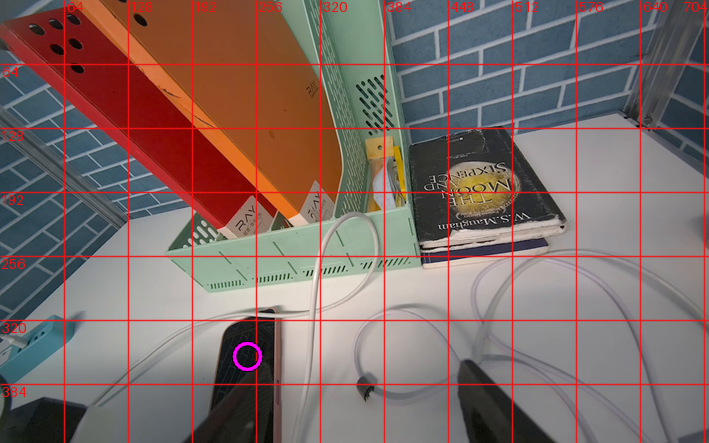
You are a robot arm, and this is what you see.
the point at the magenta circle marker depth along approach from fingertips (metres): 0.130
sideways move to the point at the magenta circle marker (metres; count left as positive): 0.127
